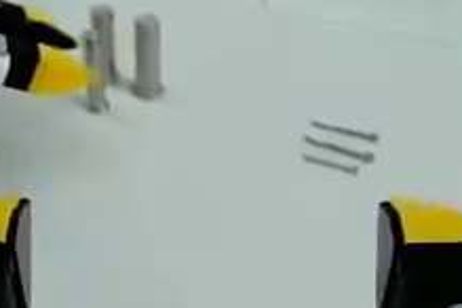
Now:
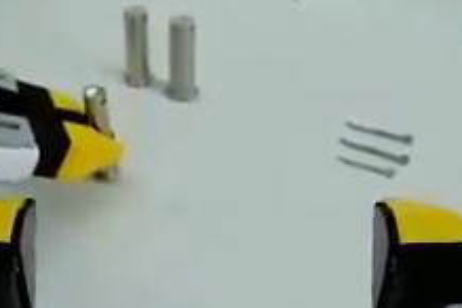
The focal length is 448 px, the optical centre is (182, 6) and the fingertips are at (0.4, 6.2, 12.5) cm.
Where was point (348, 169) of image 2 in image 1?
[313, 166]
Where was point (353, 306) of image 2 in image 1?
[345, 306]
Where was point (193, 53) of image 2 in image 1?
[158, 52]
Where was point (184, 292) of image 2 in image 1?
[152, 285]
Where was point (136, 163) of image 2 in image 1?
[102, 159]
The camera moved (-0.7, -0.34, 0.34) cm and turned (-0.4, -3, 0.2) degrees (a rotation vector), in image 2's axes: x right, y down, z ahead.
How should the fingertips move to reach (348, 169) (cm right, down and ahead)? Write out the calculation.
In image 1: (313, 166)
Lens distortion: too large to triangulate
Depth ≈ 26.8 cm
Right of the camera ≈ 11.0 cm
Down from the camera ≈ 10.8 cm
From the fingertips = (right, down, depth) - fingertips = (11.0, 10.8, 26.8) - (0.4, 6.2, 12.5) = (10.6, 4.6, 14.3) cm
Between the fingers? no
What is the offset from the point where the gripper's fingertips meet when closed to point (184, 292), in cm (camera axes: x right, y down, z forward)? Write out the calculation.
In image 1: (152, 285)
Lens distortion: too large to triangulate
Depth ≈ 18.8 cm
Right of the camera ≈ 0.1 cm
Down from the camera ≈ 14.1 cm
From the fingertips = (right, down, depth) - fingertips = (0.1, 14.1, 18.8) - (0.4, 6.2, 12.5) = (-0.3, 7.9, 6.3) cm
Between the fingers? no
